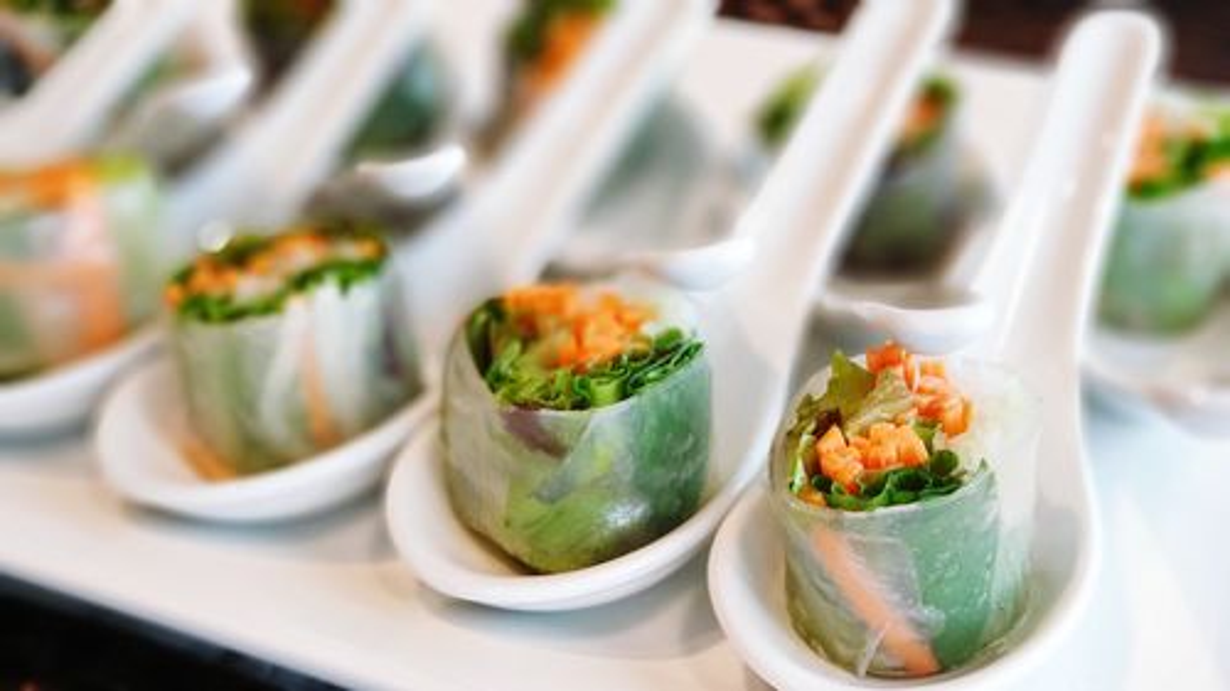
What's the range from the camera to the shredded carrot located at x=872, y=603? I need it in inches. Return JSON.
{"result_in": 10.5}

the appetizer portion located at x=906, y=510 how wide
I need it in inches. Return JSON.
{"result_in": 1.2}

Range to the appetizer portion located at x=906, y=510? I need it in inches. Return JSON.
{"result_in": 10.2}

